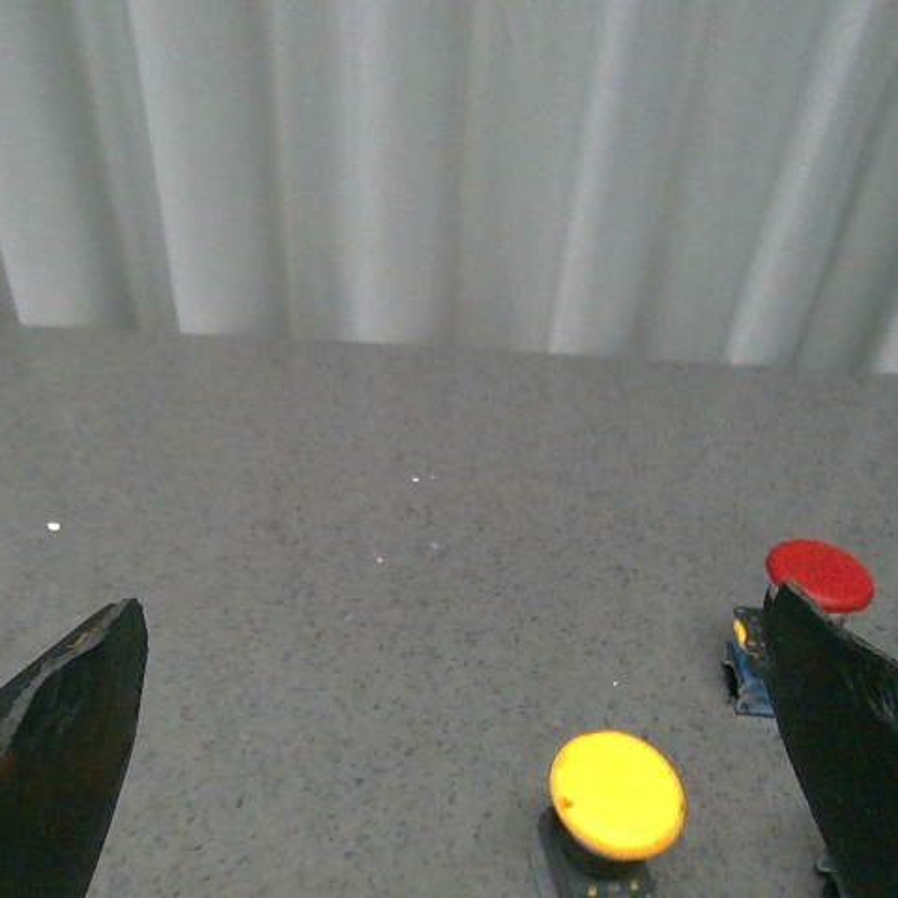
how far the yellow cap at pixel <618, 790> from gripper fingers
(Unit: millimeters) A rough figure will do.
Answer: 145
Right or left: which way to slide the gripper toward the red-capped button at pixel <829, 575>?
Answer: right
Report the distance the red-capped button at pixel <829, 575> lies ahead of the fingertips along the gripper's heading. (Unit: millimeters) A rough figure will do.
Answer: 143
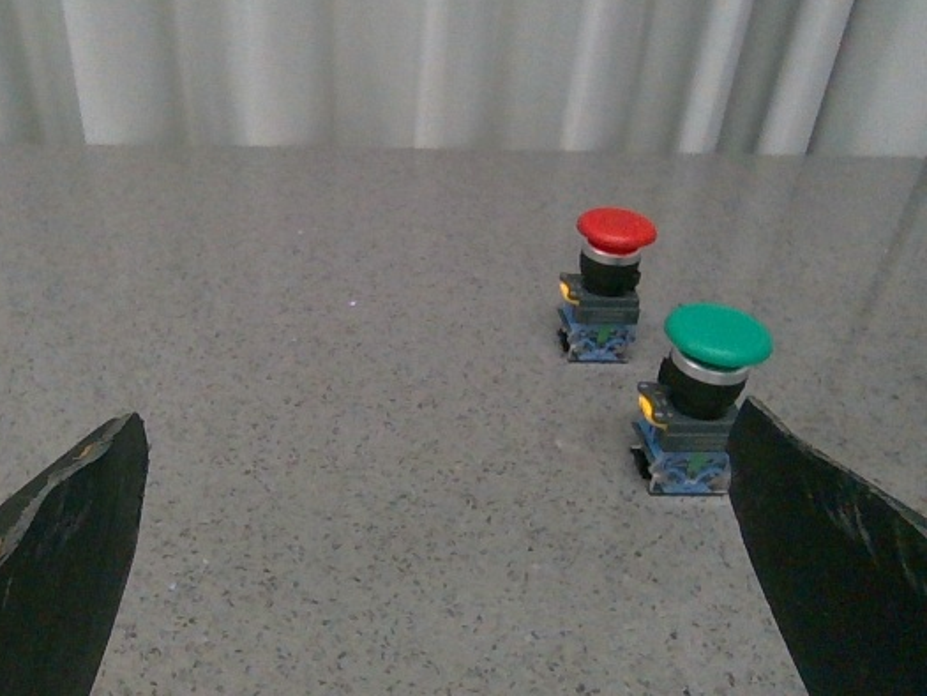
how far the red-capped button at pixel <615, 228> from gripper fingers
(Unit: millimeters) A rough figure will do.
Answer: 270
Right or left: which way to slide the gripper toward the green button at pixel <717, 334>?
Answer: right
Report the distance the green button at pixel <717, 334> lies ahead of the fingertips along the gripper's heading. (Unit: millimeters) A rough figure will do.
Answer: 139
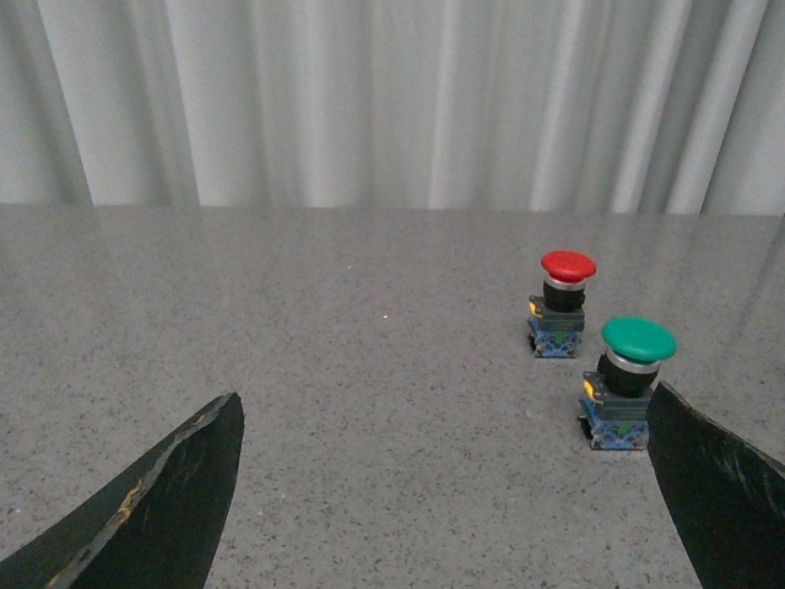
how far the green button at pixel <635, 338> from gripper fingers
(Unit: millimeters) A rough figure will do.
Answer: 202
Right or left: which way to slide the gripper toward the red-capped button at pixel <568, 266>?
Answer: right
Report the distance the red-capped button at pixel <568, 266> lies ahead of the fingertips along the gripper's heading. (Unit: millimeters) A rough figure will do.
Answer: 229
